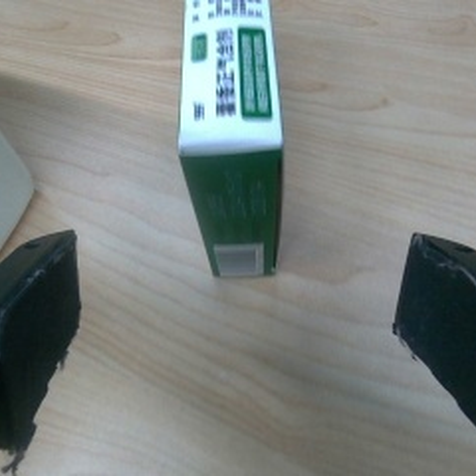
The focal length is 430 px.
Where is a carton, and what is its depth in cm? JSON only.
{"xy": [233, 119], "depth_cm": 11.4}
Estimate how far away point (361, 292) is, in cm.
18.4
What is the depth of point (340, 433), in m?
0.16
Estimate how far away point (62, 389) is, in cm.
18.0
